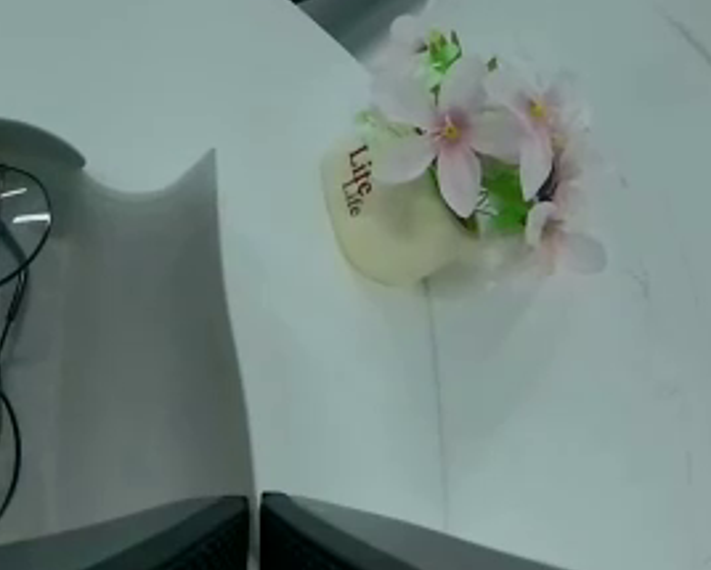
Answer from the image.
the spot at (25, 428) depth estimate ... 9 centimeters
depth at the spot at (187, 94) ... 21 centimeters
camera-nearest of the spot at (160, 226) and the spot at (510, 269) ... the spot at (160, 226)
depth diff the spot at (415, 404) - the spot at (362, 385) ... 5 centimeters
